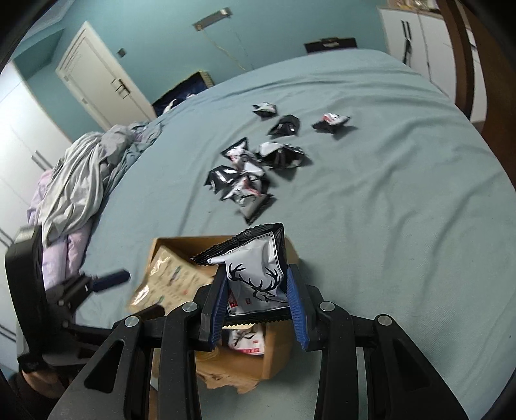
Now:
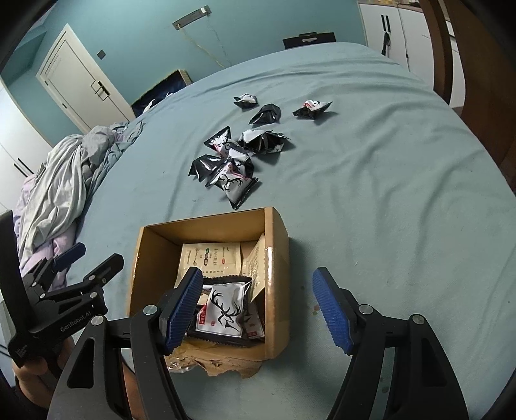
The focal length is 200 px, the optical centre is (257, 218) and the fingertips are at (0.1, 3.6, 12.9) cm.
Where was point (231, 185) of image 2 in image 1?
[246, 201]
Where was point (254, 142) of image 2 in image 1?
[271, 156]
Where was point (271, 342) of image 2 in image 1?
[268, 363]
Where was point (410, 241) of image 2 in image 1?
[418, 273]
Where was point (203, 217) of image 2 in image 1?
[214, 236]
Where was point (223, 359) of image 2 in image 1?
[223, 373]
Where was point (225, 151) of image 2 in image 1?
[241, 163]
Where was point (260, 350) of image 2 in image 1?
[258, 367]
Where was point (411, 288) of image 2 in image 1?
[414, 319]
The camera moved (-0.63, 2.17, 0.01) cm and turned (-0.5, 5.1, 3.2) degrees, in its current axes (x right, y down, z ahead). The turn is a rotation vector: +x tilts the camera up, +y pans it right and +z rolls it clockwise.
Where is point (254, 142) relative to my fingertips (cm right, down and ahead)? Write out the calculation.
Match in image 1: (271, 156)
Lens distortion: too large to triangulate
Depth by eye ≈ 31.0 cm
Right of the camera ≈ -0.6 cm
Down from the camera ≈ -12.5 cm
Offset = (right, down, depth) - fingertips = (-0.6, -12.5, 31.0) - (0.1, 3.6, 12.9) = (-0.7, -16.1, 18.1) cm
Between the fingers? no
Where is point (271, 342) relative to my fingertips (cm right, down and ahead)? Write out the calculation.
Match in image 1: (268, 363)
Lens distortion: too large to triangulate
Depth by eye ≈ 12.4 cm
Right of the camera ≈ 1.0 cm
Down from the camera ≈ 8.9 cm
Offset = (right, down, depth) - fingertips = (1.0, 8.9, 12.4) - (0.1, 3.6, 12.9) = (0.9, 5.3, -0.5) cm
Between the fingers? no
